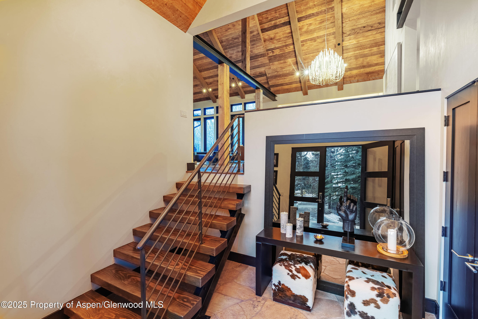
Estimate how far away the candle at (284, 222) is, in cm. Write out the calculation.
Opposite edges: (284, 211), (284, 233)
Physical size ≈ 28.1 cm
Size in the image = 233 - 211 = 22 px
Focal length ≈ 210 px
Depth = focal length · physical size / size in the image = 210 · 28.1 / 22 = 268.2 cm
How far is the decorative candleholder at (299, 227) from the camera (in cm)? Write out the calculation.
Opposite edges: (299, 217), (299, 235)
Physical size ≈ 22.8 cm
Size in the image = 235 - 217 = 18 px
Depth = focal length · physical size / size in the image = 210 · 22.8 / 18 = 266.0 cm
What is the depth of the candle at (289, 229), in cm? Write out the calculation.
Opposite edges: (289, 223), (289, 237)
Physical size ≈ 18.2 cm
Size in the image = 237 - 223 = 14 px
Depth = focal length · physical size / size in the image = 210 · 18.2 / 14 = 273.0 cm
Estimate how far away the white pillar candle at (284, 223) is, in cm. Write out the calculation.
Opposite edges: (284, 211), (284, 233)
Physical size ≈ 28.0 cm
Size in the image = 233 - 211 = 22 px
Depth = focal length · physical size / size in the image = 210 · 28.0 / 22 = 267.3 cm
